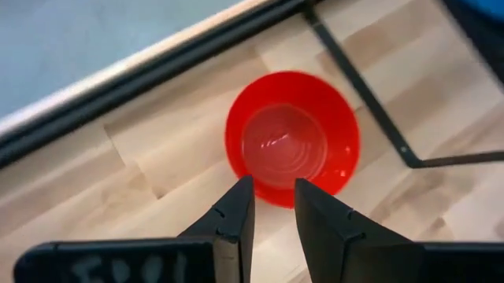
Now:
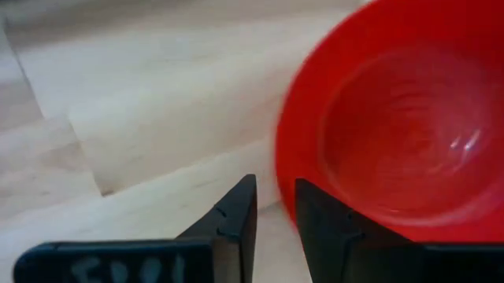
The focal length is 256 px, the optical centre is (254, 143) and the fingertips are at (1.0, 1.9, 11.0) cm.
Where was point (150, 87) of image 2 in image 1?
[172, 139]
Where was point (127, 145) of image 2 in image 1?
[165, 170]
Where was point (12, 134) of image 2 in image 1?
[112, 175]
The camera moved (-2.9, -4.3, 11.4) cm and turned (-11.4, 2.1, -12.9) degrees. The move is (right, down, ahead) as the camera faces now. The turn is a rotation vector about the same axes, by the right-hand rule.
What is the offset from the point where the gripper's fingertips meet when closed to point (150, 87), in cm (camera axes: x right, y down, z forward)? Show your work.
Same point in image 1: (172, 139)
Lens distortion: small
With the camera's turn undone = (172, 139) rotated by (11.4, -2.1, 12.9) degrees = (168, 67)
Parallax in y = 67 - 87 = -20 px
Pixels from centre = 67 - 143 = -76 px
Depth = (focal length · move down - pixels from centre · move ahead) / parallax = (256 · (-4.3) - (-76) · 11.4) / (-20) = (-1100.8 - (-866.4)) / (-20) = -234.4 / (-20) = 11.7 cm
Right of the camera = (x - centre x) · depth / focal length = (150 - 254) · 11.7 / 256 = -4.8 cm
Down from the camera = (y - centre y) · depth / focal length = (87 - 143) · 11.7 / 256 = -2.6 cm
Offset = (right, down, depth) - fingertips = (-4.8, -2.6, 11.7) - (1.0, 1.9, 11.0) = (-5.8, -4.5, 0.7) cm
Would the fingertips close on that exact spot? no
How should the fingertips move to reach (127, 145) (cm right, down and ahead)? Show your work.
Same point in image 1: (165, 170)
Lens distortion: small
With the camera's turn undone = (165, 170) rotated by (11.4, -2.1, 12.9) degrees = (156, 97)
Parallax in y = 97 - 145 = -48 px
Pixels from centre = 97 - 143 = -46 px
Depth = (focal length · move down - pixels from centre · move ahead) / parallax = (256 · (-4.3) - (-46) · 11.4) / (-48) = (-1100.8 - (-524.4)) / (-48) = -576.4 / (-48) = 12.0 cm
Right of the camera = (x - centre x) · depth / focal length = (127 - 254) · 12.0 / 256 = -6.0 cm
Down from the camera = (y - centre y) · depth / focal length = (145 - 143) · 12.0 / 256 = 0.1 cm
Offset = (right, down, depth) - fingertips = (-6.0, 0.1, 12.0) - (1.0, 1.9, 11.0) = (-7.0, -1.8, 1.0) cm
Would the fingertips close on that exact spot? no
